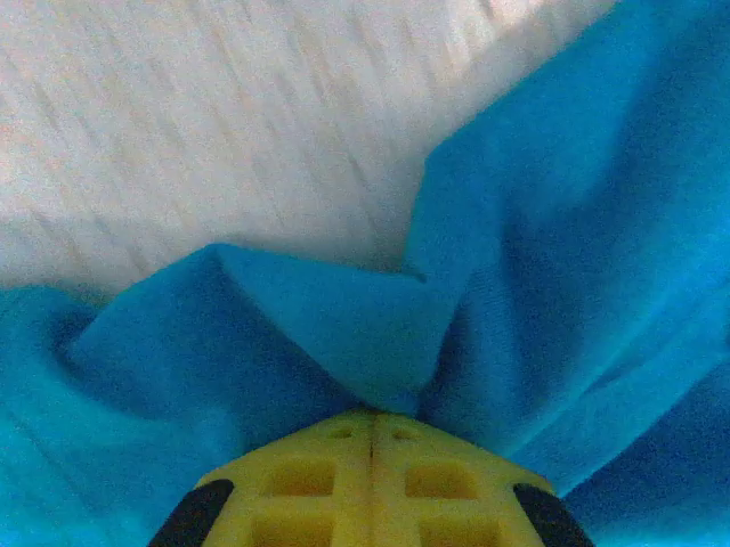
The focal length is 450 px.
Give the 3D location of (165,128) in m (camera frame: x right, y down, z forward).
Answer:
(-0.035, -0.026, 0.078)

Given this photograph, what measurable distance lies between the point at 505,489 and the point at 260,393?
46 millimetres

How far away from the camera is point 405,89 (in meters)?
0.08

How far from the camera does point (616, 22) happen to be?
0.241 ft

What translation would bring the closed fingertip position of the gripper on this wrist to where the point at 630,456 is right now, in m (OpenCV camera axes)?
(0.056, 0.005, 0.002)

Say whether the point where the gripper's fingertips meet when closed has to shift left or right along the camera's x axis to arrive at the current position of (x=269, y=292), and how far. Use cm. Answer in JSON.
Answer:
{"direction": "left", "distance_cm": 1.8}

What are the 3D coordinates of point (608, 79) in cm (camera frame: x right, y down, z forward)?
(4.2, -3.3, 7.5)

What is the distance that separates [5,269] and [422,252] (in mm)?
79

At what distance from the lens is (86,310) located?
0.277 feet

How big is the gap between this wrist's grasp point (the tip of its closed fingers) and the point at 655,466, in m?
0.06

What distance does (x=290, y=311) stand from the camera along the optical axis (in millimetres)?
78

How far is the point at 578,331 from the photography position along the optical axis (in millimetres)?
81

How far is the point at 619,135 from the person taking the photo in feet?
0.26

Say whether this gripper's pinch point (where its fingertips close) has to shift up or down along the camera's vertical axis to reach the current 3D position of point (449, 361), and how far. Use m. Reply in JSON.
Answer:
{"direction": "up", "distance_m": 0.017}

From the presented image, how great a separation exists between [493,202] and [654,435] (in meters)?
0.06

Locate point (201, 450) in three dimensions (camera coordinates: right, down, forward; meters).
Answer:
(-0.032, 0.034, 0.085)

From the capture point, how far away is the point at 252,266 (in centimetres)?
7.8

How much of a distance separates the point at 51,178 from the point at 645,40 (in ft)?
0.35

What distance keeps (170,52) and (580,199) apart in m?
0.08

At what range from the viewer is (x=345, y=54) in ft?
0.25

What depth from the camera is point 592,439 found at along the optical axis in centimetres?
9.1

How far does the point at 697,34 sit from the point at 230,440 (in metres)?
0.11
